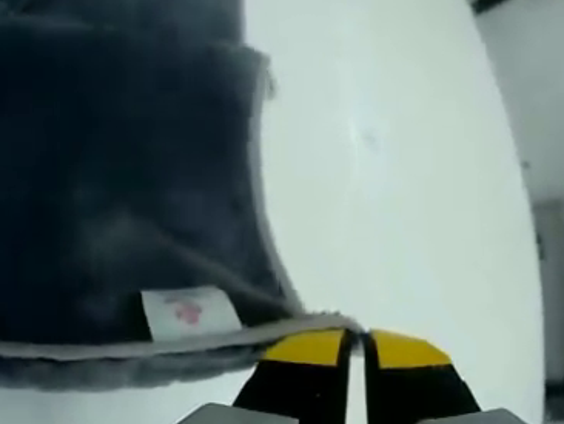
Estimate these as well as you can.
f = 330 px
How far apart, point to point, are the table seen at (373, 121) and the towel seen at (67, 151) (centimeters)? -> around 34.7 cm
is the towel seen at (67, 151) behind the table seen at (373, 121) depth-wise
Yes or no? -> no
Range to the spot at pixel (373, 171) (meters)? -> around 0.377 m
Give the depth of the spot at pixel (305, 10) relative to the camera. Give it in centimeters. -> around 37.1 cm
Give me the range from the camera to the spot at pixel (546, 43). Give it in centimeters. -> around 164.2 cm
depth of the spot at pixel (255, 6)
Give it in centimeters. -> around 32.8 cm
